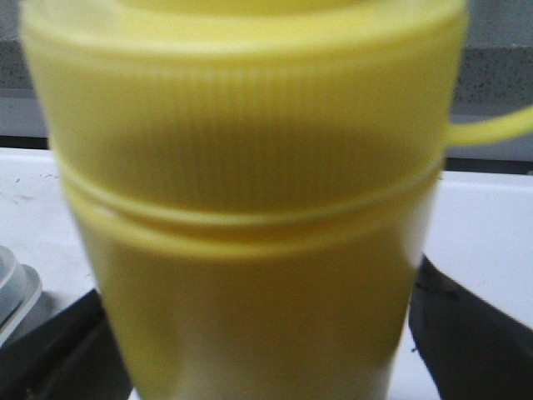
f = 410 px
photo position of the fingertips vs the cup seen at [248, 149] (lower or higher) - lower
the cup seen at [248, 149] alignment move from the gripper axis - 0.8cm to the left; 3.9cm up
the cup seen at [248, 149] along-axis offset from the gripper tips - 2.2cm
